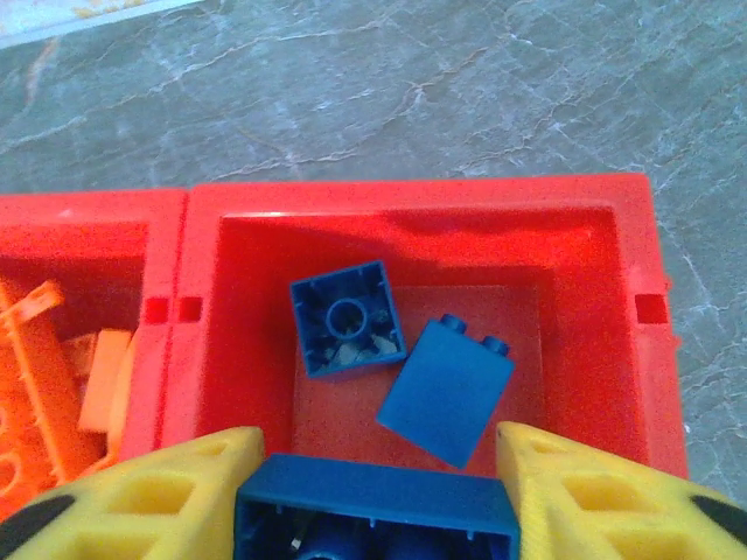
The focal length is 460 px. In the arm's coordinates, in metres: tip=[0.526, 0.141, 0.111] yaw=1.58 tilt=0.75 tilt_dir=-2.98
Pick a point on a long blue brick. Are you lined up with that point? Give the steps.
Long blue brick: pixel (376, 506)
Spot straight below the gripper: (380, 447)
Gap right in the picture: about 0.002 m
Gap up in the picture: about -0.007 m
Picture right, in the arm's axes = (cos(yaw), sin(yaw)) = (cos(1.58), sin(1.58)) = (-0.009, 1.000)
Picture up, in the arm's axes = (-sin(yaw), cos(yaw)) = (-1.000, -0.009)
Move = gap right * picture right + gap up * picture up = 0.002 * (-0.009, 1.000) + (-0.007) * (-1.000, -0.009) = (0.007, 0.002) m
Goal = tip + move = (0.526, 0.141) + (0.007, 0.002) = (0.533, 0.143) m
Distance to move = sqrt(0.007^2 + 0.002^2) = 0.007 m
Lined up (within 0.02 m)? 0.007 < 0.02, so yes
